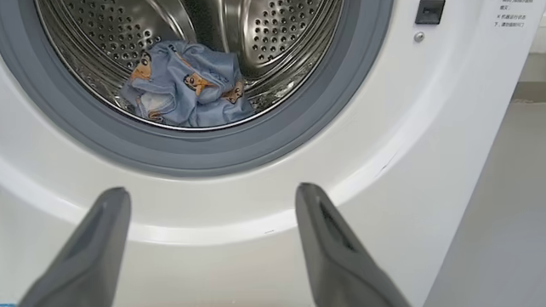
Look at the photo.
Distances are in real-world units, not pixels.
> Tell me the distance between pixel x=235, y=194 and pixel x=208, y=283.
Just about 12.2 cm.
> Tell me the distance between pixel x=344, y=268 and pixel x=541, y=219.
Just about 94.2 cm.
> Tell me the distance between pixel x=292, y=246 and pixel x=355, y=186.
Just about 9.6 cm.
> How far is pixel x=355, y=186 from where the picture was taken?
It's 44.3 cm away.
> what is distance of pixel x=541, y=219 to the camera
Roughly 86.9 cm from the viewpoint.
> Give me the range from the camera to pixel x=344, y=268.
8.2 cm from the camera.
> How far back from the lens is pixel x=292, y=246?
47.2 cm.
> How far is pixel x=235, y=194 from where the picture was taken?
Roughly 44.1 cm.
